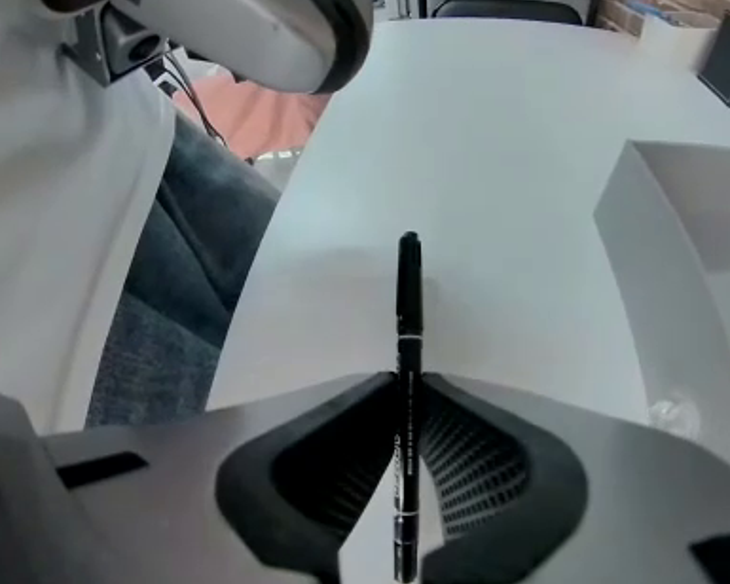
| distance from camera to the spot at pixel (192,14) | 4.5 cm. |
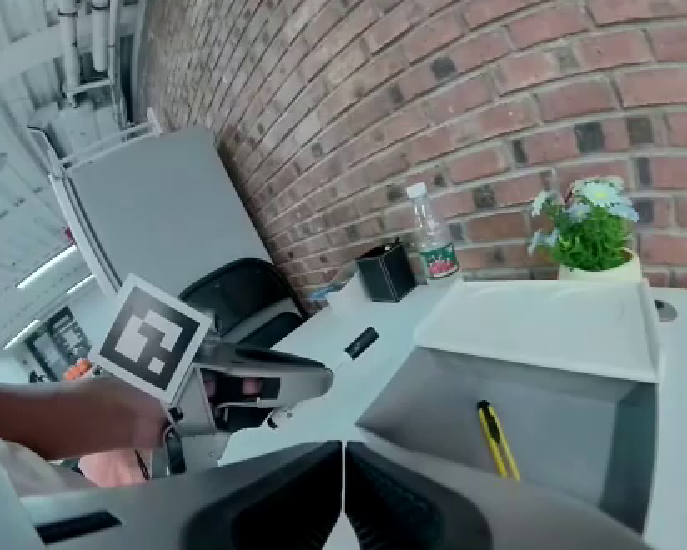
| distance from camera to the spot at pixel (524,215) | 38.4 cm. |
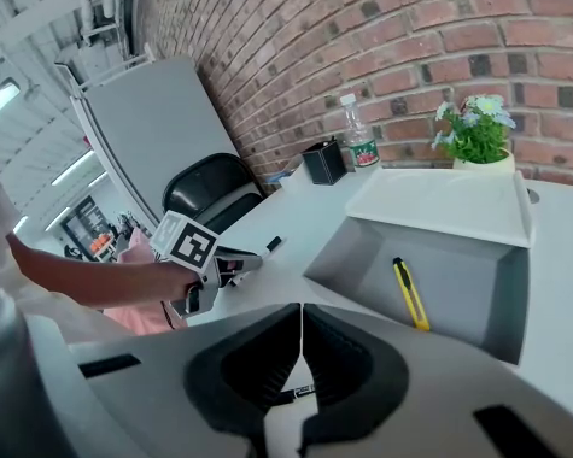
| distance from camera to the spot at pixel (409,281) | 19.2 cm. |
